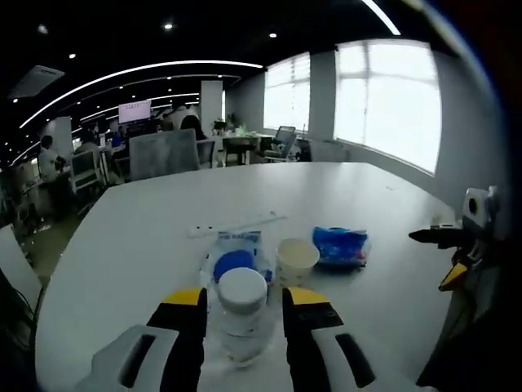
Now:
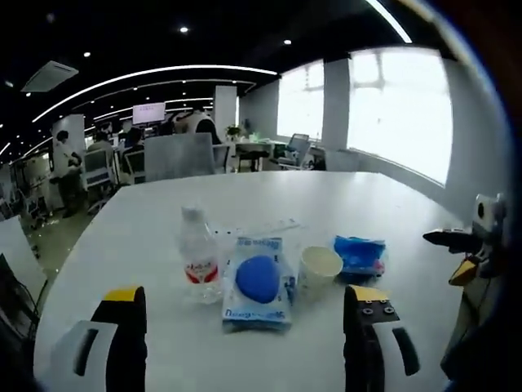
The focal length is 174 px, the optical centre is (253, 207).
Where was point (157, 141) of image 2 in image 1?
[142, 140]
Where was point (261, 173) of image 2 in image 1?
[245, 167]
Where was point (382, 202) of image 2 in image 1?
[368, 192]
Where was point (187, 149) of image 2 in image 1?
[171, 146]
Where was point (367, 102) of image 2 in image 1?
[354, 93]
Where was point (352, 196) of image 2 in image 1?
[337, 186]
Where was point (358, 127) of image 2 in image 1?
[345, 118]
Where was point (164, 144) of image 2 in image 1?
[149, 142]
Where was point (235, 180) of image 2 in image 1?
[219, 175]
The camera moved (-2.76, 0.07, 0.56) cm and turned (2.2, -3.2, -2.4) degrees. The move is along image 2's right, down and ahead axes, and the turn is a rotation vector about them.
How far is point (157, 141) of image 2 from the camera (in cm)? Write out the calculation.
In image 1: (142, 140)
Lens distortion: too large to triangulate
Estimated depth ≈ 95.9 cm
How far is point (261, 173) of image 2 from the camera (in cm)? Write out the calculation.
In image 1: (245, 167)
Lens distortion: small
Corrected for the turn = (245, 167) rotated by (-2.2, 3.2, 2.4) degrees = (256, 174)
Disparity in x = 256 - 261 = -5 px, too small to triangulate
Estimated depth ≈ 96.2 cm
